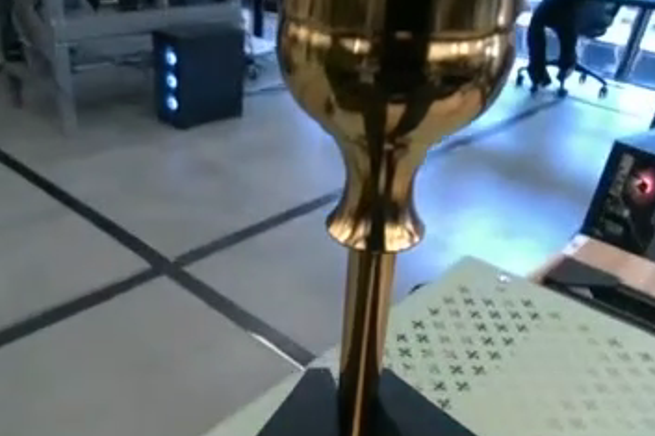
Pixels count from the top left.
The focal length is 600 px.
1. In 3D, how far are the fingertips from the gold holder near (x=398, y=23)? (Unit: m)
about 0.065 m
